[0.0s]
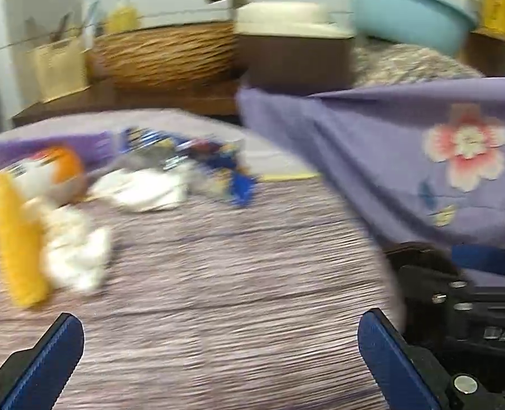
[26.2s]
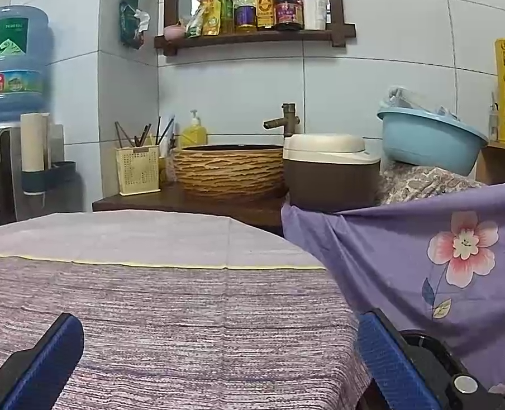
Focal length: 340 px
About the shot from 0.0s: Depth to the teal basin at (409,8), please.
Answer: Close to 0.605 metres.
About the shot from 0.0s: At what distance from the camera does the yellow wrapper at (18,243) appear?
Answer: Its depth is about 0.196 metres.
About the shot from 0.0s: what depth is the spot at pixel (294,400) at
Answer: The spot at pixel (294,400) sits about 0.164 metres away.
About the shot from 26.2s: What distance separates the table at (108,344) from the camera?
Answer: Looks like 0.302 metres.
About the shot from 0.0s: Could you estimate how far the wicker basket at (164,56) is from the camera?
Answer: The camera is 0.649 metres from the wicker basket at (164,56).
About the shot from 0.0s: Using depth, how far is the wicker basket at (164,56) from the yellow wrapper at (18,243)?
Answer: roughly 0.565 metres
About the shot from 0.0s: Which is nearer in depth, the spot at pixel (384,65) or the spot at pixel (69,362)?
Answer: The spot at pixel (69,362) sits closer.
